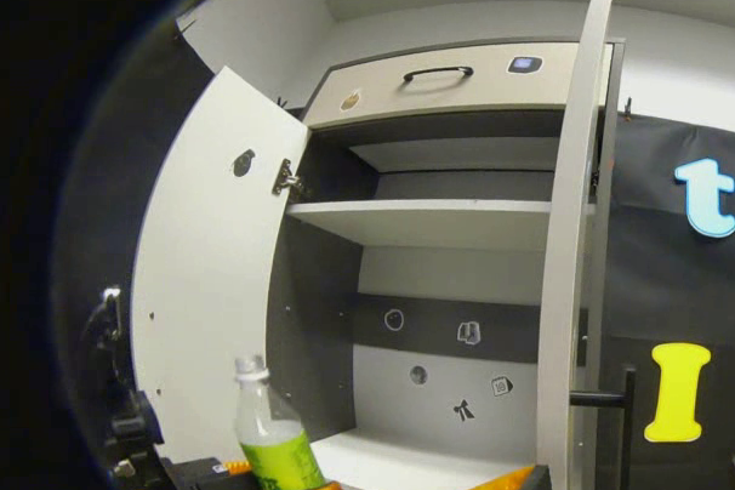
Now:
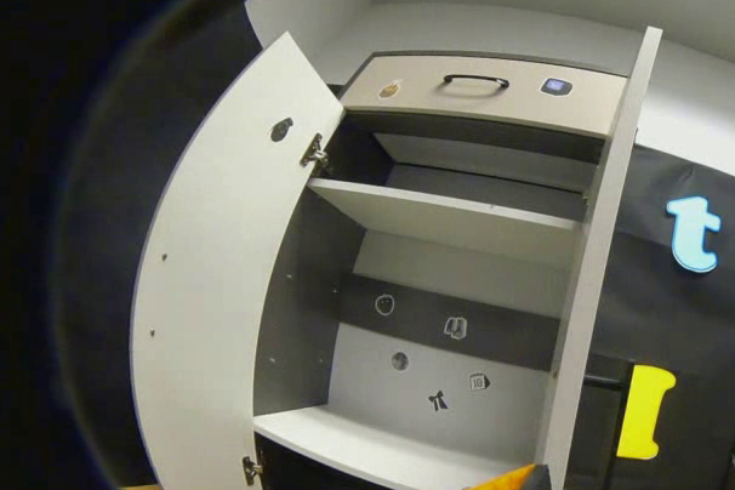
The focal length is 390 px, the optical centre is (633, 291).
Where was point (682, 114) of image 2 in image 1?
[676, 79]
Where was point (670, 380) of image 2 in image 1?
[704, 355]
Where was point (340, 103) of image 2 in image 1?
[302, 124]
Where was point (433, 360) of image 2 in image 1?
[452, 370]
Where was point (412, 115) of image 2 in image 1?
[380, 121]
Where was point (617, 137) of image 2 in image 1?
[573, 103]
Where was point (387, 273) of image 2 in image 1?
[392, 287]
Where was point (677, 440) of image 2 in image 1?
[720, 418]
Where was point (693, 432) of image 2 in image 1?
out of view
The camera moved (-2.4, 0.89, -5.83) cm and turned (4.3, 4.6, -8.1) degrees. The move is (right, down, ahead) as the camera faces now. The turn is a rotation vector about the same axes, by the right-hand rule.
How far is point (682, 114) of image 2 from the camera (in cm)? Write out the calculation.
Match in image 1: (676, 79)
Lens distortion: too large to triangulate
Depth ≈ 172.9 cm
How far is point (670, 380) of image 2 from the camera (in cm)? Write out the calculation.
Match in image 1: (704, 355)
Lens distortion: too large to triangulate
Depth ≈ 113.0 cm
